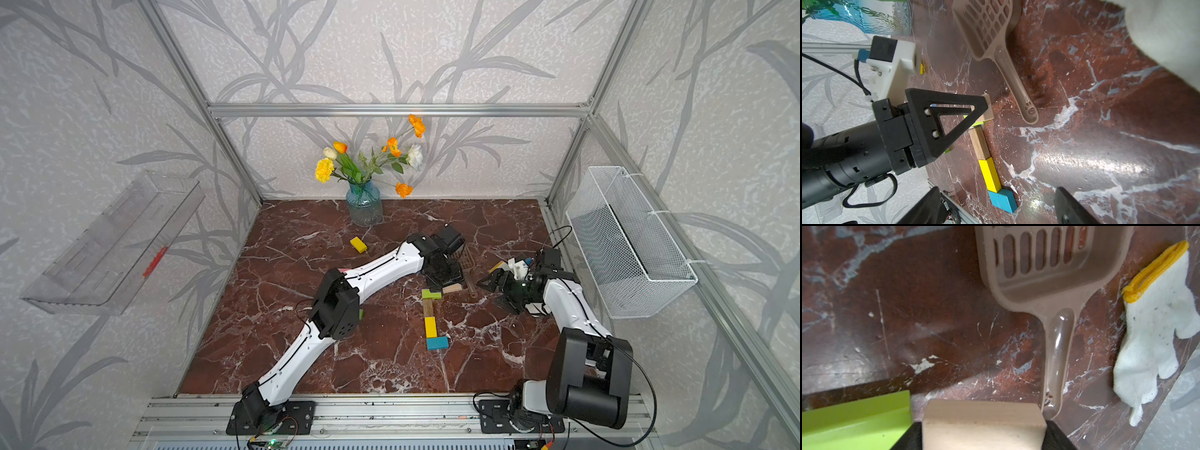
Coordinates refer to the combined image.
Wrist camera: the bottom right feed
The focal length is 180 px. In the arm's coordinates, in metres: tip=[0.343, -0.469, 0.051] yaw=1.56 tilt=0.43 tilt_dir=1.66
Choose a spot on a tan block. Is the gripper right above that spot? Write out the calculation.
Tan block: pixel (978, 419)
Spot straight below the gripper: (983, 430)
Error right in the image ~ -0.004 m
Error up in the image ~ 0.014 m
Image right, in the arm's axes = (cos(yaw), sin(yaw)) = (cos(1.56), sin(1.56)) = (0.011, 1.000)
Image up, in the arm's axes = (-sin(yaw), cos(yaw)) = (-1.000, 0.011)
Move = error right * image right + error up * image up = -0.004 * (0.011, 1.000) + 0.014 * (-1.000, 0.011) = (-0.014, -0.004) m
New position = tip + move = (0.343, -0.469) + (-0.014, -0.004) = (0.329, -0.473) m
Distance to move = sqrt((-0.014)**2 + (-0.004)**2) = 0.015 m
Lined up (within 0.02 m)? 0.015 < 0.02, so yes
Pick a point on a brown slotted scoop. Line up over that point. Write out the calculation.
Brown slotted scoop: pixel (1047, 254)
Spot straight below the gripper: (983, 430)
Error right in the image ~ 0.057 m
Error up in the image ~ 0.080 m
Image right, in the arm's axes = (cos(yaw), sin(yaw)) = (cos(1.56), sin(1.56)) = (0.011, 1.000)
Image up, in the arm's axes = (-sin(yaw), cos(yaw)) = (-1.000, 0.011)
Move = error right * image right + error up * image up = 0.057 * (0.011, 1.000) + 0.080 * (-1.000, 0.011) = (-0.079, 0.058) m
New position = tip + move = (0.343, -0.469) + (-0.079, 0.058) = (0.264, -0.411) m
Distance to move = sqrt((-0.079)**2 + 0.058**2) = 0.098 m
Lined up already (within 0.02 m)? 0.098 >= 0.02, so no
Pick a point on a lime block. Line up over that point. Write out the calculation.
Lime block: pixel (835, 435)
Spot straight below the gripper: (983, 430)
Error right in the image ~ -0.067 m
Error up in the image ~ 0.008 m, after correcting for the viewing angle (in raw pixels, the point is below the landing spot)
Image right, in the arm's axes = (cos(yaw), sin(yaw)) = (cos(1.56), sin(1.56)) = (0.011, 1.000)
Image up, in the arm's axes = (-sin(yaw), cos(yaw)) = (-1.000, 0.011)
Move = error right * image right + error up * image up = -0.067 * (0.011, 1.000) + 0.008 * (-1.000, 0.011) = (-0.009, -0.067) m
New position = tip + move = (0.343, -0.469) + (-0.009, -0.067) = (0.334, -0.536) m
Distance to move = sqrt((-0.009)**2 + (-0.067)**2) = 0.068 m
Lined up already (within 0.02 m)? 0.068 >= 0.02, so no
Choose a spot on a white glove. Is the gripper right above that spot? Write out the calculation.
White glove: pixel (1159, 325)
Spot straight below the gripper: (983, 430)
Error right in the image ~ 0.202 m
Error up in the image ~ 0.014 m
Image right, in the arm's axes = (cos(yaw), sin(yaw)) = (cos(1.56), sin(1.56)) = (0.011, 1.000)
Image up, in the arm's axes = (-sin(yaw), cos(yaw)) = (-1.000, 0.011)
Move = error right * image right + error up * image up = 0.202 * (0.011, 1.000) + 0.014 * (-1.000, 0.011) = (-0.012, 0.202) m
New position = tip + move = (0.343, -0.469) + (-0.012, 0.202) = (0.331, -0.267) m
Distance to move = sqrt((-0.012)**2 + 0.202**2) = 0.202 m
Lined up (within 0.02 m)? 0.202 >= 0.02, so no
